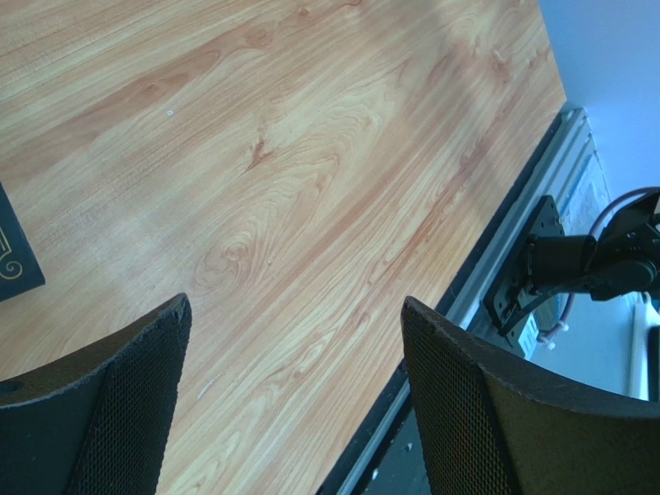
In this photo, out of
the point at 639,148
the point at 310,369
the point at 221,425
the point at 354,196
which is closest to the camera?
the point at 221,425

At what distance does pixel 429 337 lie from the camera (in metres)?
0.12

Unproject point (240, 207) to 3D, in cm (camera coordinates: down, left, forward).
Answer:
(-2.4, 5.4, 26.7)

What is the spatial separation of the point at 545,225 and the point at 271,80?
0.40m

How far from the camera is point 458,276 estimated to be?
43.6 cm

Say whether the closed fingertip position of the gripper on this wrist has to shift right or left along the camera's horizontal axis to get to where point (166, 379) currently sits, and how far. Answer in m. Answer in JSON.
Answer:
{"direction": "left", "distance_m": 0.033}

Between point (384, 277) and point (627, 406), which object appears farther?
point (384, 277)

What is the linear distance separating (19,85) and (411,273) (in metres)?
0.30

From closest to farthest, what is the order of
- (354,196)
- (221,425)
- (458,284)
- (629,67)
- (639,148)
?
(221,425) < (354,196) < (458,284) < (629,67) < (639,148)

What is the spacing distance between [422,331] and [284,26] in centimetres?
24.7

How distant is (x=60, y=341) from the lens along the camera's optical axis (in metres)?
0.20

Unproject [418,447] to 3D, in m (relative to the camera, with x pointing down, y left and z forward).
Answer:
(0.168, -0.073, 0.377)

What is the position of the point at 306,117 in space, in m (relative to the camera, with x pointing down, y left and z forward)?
(-0.090, 0.016, 0.307)

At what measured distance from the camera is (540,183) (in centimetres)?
56.8

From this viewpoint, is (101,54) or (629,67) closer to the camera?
(101,54)

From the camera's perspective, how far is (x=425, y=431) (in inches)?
4.83

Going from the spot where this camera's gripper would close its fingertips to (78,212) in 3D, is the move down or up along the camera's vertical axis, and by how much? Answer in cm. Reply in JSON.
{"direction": "up", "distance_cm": 3.7}

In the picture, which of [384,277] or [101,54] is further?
[384,277]

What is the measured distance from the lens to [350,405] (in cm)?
32.6

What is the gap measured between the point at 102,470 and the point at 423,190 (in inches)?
13.95

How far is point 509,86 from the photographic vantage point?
525mm

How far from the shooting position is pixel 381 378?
1.151 ft

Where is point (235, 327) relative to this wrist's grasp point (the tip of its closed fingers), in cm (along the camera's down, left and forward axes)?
(2.7, 4.4, 11.2)

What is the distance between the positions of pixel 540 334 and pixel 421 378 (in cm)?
47.8

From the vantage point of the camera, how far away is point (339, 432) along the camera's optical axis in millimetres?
317

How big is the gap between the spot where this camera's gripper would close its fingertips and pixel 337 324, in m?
0.18

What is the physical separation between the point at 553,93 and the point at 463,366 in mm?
631
